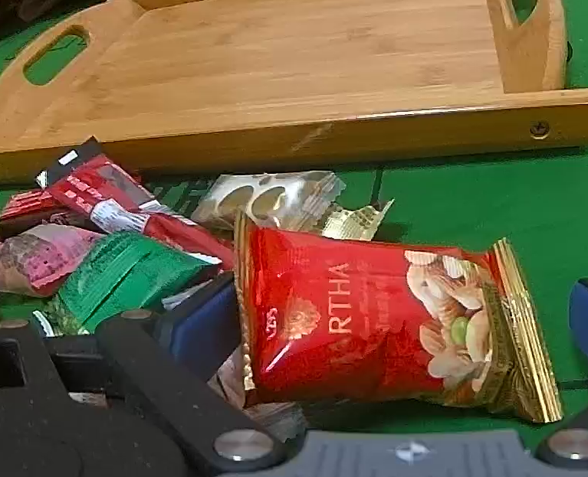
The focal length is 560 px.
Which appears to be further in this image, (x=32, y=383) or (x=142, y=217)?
(x=142, y=217)

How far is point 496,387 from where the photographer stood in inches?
5.40

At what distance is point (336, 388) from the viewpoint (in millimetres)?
136

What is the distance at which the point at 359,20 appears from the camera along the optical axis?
0.34m

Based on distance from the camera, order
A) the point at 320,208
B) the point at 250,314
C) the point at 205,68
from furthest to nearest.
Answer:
the point at 205,68 → the point at 320,208 → the point at 250,314

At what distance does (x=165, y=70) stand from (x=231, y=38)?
5.0 cm

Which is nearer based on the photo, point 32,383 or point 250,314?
point 32,383

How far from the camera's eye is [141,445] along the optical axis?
0.204ft

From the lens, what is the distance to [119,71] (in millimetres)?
373

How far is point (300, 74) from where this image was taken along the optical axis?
11.96 inches

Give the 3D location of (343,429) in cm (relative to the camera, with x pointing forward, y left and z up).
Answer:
(15.5, -1.2, -5.4)

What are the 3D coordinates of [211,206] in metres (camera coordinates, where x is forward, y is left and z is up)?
(0.220, 0.032, 0.012)

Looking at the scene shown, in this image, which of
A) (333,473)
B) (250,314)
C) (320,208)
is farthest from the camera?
(320,208)

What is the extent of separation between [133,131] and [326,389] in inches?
6.81

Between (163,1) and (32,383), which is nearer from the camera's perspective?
(32,383)

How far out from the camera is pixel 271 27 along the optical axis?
369mm

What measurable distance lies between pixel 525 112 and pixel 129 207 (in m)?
0.17

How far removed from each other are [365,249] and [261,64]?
210 millimetres

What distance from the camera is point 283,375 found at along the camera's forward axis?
0.13m

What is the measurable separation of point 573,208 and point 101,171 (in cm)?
20.2

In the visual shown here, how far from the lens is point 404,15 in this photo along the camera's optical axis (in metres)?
0.34

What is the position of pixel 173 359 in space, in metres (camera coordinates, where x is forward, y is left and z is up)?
(0.084, 0.019, -0.018)
